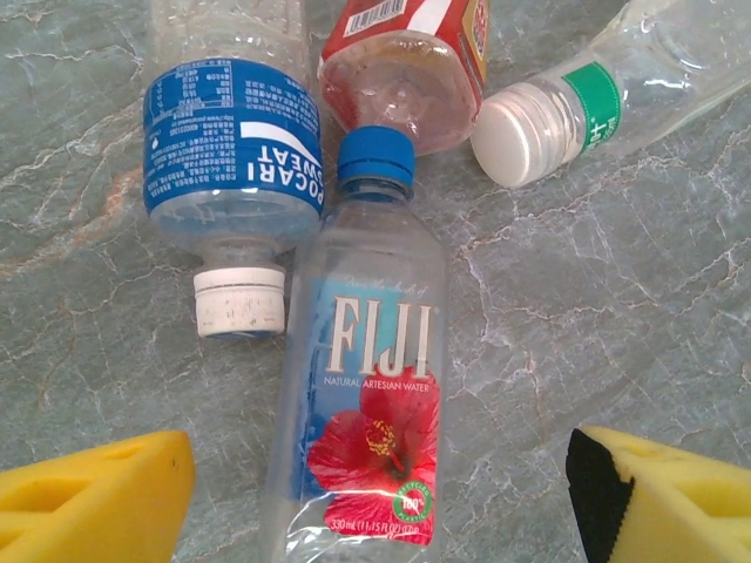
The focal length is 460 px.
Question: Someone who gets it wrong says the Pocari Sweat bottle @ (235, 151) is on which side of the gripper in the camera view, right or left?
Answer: Right

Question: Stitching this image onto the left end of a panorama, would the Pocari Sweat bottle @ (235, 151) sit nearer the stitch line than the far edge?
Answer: No

